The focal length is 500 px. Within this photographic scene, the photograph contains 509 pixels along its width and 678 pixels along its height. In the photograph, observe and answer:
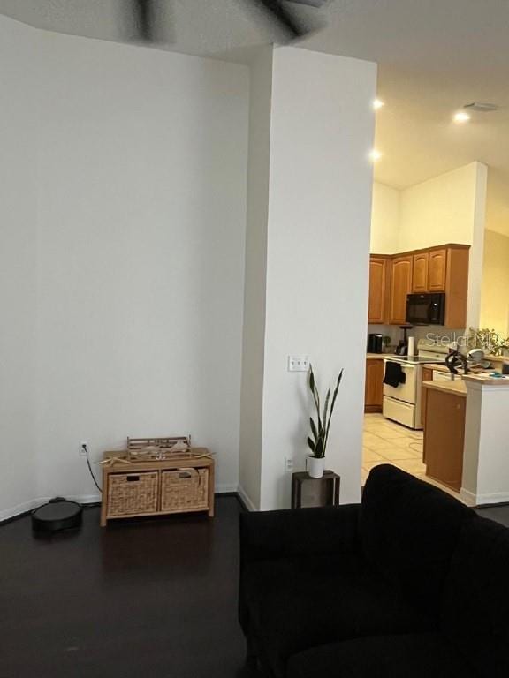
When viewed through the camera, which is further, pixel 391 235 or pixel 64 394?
pixel 391 235

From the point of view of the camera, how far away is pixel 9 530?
323cm

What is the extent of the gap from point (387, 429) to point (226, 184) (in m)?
4.06

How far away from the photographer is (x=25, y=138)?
335 cm

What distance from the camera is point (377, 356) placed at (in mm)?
7430

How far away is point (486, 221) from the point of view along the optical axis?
788 cm

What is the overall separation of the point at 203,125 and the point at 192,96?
222 millimetres

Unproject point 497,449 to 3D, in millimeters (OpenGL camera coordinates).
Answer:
(1858, -850, -3812)

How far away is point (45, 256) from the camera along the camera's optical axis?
3482 mm

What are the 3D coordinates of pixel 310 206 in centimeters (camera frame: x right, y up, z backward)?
(38, 90, -335)

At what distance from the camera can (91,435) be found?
3648 mm

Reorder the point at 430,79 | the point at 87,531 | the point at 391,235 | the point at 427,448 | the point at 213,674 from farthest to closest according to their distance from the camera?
1. the point at 391,235
2. the point at 427,448
3. the point at 430,79
4. the point at 87,531
5. the point at 213,674

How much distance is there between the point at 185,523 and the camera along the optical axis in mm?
3414

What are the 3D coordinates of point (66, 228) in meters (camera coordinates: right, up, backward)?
(-1.32, 0.78, -3.51)

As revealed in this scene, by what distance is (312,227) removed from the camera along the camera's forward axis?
336 cm

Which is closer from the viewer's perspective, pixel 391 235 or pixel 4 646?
pixel 4 646

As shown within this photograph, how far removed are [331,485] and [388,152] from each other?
177 inches

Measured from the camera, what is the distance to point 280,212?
329cm

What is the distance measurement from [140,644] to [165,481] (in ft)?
4.33

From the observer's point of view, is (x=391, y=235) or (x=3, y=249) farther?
(x=391, y=235)

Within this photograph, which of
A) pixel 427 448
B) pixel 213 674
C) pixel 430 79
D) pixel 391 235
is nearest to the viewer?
pixel 213 674

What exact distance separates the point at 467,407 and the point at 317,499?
5.00ft

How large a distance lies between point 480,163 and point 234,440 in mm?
4523
